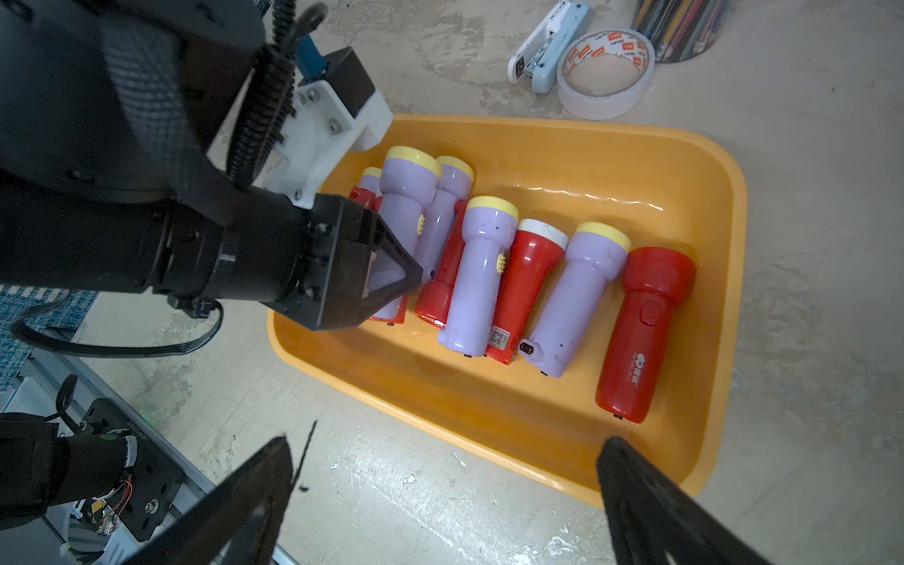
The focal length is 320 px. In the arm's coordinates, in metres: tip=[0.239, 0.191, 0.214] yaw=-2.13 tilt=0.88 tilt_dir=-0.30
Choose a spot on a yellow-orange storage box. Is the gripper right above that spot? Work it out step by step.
Yellow-orange storage box: at (490, 440)
Going straight down, the gripper lands at: (513, 432)
Gap right in the picture ≈ -0.013 m
Gap up in the picture ≈ -0.004 m
Picture right, in the arm's axes = (cos(yaw), sin(yaw)) = (cos(-2.13), sin(-2.13)) = (-0.531, -0.848)
Picture up, in the arm's axes = (-sin(yaw), cos(yaw)) = (0.848, -0.531)
Move = gap right · picture right + gap up · picture up = -0.013 · (-0.531, -0.848) + (-0.004) · (0.848, -0.531) = (0.004, 0.013) m
Goal = tip + move = (0.239, 0.191) + (0.004, 0.013) = (0.243, 0.204) m
Length of the move = √(0.004² + 0.013²) = 0.014 m
Lined up (within 0.02 m)? 0.014 < 0.02, so yes
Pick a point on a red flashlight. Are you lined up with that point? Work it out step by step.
Red flashlight: at (645, 331)
Going straight down, the gripper lands at: (513, 432)
Gap right in the picture ≈ 0.102 m
Gap up in the picture ≈ 0.065 m
Picture right, in the arm's axes = (cos(yaw), sin(yaw)) = (cos(-2.13), sin(-2.13)) = (-0.531, -0.848)
Picture up, in the arm's axes = (-sin(yaw), cos(yaw)) = (0.848, -0.531)
Move = gap right · picture right + gap up · picture up = 0.102 · (-0.531, -0.848) + 0.065 · (0.848, -0.531) = (0.001, -0.121) m
Goal = tip + move = (0.239, 0.191) + (0.001, -0.121) = (0.240, 0.070) m
Length of the move = √(0.001² + (-0.121)²) = 0.121 m
Lined up (within 0.02 m)? 0.121 ≥ 0.02, so no
